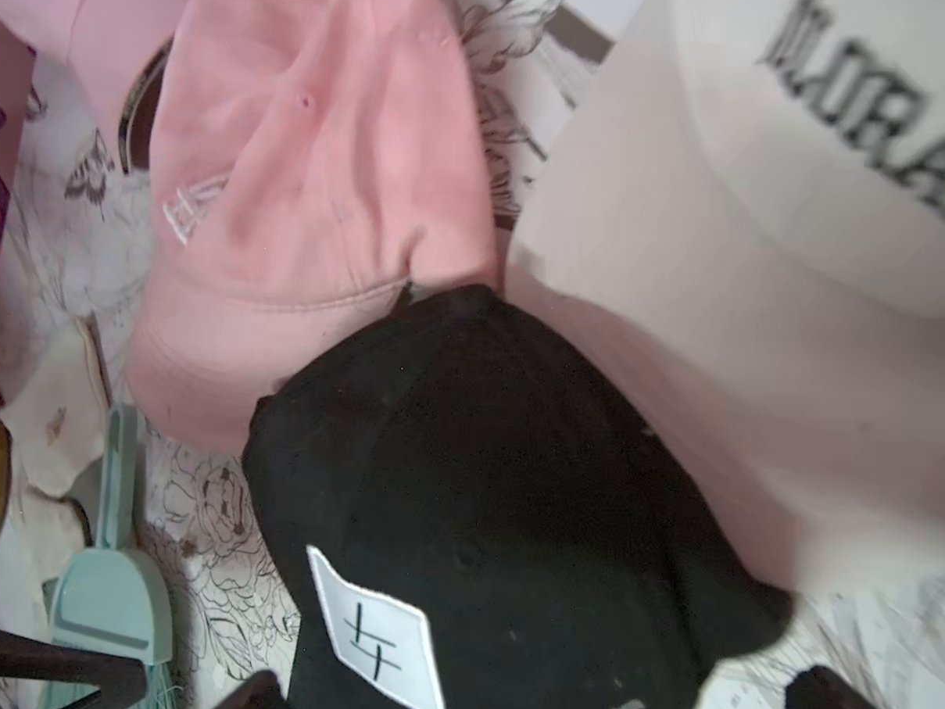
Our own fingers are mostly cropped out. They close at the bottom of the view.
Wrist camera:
Input: For the gripper to line up with the pink cap seen at column 319, row 173, what vertical move in the gripper's own frame is needed, in cm?
Output: Up: 7.1 centimeters.
Input: Which vertical way does the arm shift, in its camera's picture, to aim straight at the black cap seen at column 454, row 457?
Output: Up.
Input: Please tell me the depth of the pink cap seen at column 319, row 173 as seen from the camera. [cm]
Output: 19.4 centimeters.
Input: The pink cap seen at column 319, row 173: left or right of the hand?
Output: Left.
Input: Along the approach vector, what's the offset from the TCP to the black cap seen at column 454, row 457, in cm?
Output: 5.5 centimeters.
